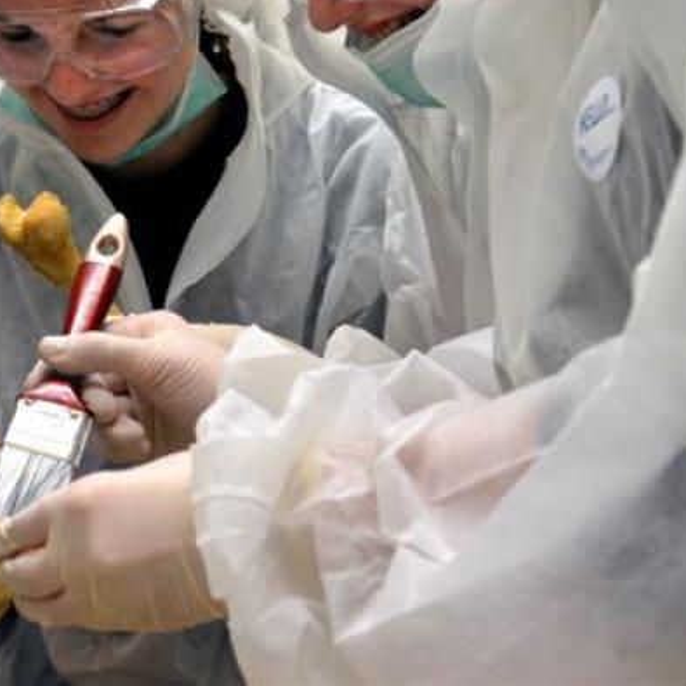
Would a ruler show the paintbrush seen at (54, 398) as wider than 0.02 m? Yes or no? yes
How long is the paintbrush seen at (54, 398) in reality in meters? No need to be exact. Digits only. 0.2
Let me know the depth of the face mask seen at (164, 131). (in meters) No need to be exact. Digits only. 2.3
